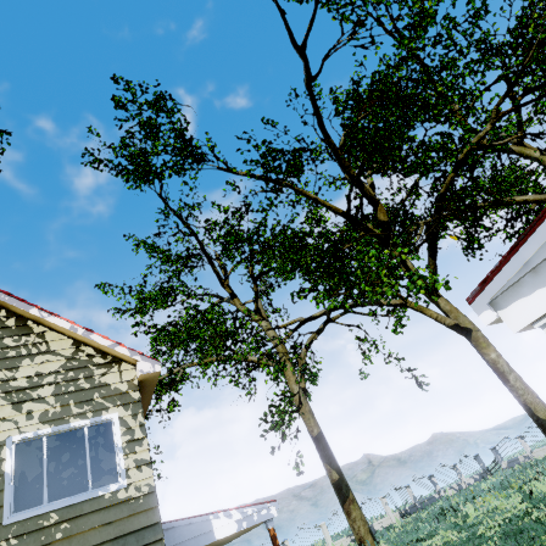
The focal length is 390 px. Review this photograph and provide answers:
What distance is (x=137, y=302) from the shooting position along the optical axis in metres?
32.3

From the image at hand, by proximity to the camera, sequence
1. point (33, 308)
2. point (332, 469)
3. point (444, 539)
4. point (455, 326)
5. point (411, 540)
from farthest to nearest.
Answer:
point (332, 469), point (411, 540), point (444, 539), point (455, 326), point (33, 308)

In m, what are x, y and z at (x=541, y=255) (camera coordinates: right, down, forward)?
(1.50, -0.12, 2.30)

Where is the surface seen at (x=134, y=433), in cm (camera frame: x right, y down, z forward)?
(-289, 325, 825)

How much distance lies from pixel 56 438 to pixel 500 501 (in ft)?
71.7

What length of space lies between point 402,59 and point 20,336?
709 inches

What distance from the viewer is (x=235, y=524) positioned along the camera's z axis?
9.84 meters

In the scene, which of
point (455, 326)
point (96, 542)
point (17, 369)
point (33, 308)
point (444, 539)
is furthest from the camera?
point (444, 539)

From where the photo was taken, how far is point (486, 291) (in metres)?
2.59

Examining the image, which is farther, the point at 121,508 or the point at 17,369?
the point at 17,369

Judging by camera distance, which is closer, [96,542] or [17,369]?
[96,542]

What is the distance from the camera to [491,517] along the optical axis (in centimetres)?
1933

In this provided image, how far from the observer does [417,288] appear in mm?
11987

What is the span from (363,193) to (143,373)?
13433mm

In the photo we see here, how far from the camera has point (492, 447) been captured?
40077 millimetres

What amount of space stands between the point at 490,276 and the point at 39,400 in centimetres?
854

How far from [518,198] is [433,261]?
831cm

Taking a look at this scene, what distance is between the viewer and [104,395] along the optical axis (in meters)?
8.44

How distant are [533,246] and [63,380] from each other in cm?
877

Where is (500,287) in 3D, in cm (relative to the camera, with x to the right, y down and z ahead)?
(138, 7, 251)

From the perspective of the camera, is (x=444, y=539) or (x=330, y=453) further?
(x=330, y=453)

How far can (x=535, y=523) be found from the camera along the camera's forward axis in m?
14.4

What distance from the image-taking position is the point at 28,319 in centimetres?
876
